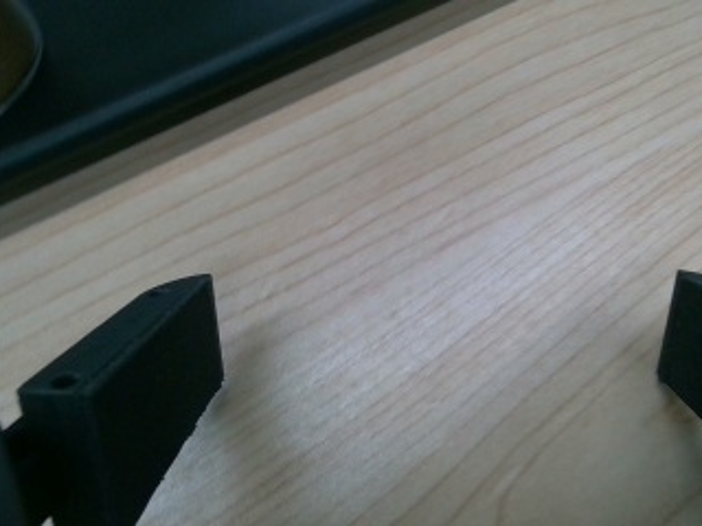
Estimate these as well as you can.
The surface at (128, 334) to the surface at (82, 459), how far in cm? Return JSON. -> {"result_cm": 1.8}
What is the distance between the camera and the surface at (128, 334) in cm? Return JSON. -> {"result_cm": 7.5}
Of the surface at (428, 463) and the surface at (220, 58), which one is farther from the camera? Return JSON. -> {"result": "surface at (220, 58)"}
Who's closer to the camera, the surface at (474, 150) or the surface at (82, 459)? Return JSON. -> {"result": "surface at (82, 459)"}
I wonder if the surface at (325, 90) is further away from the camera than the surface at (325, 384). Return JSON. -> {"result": true}
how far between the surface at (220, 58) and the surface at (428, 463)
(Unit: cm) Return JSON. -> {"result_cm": 15.4}
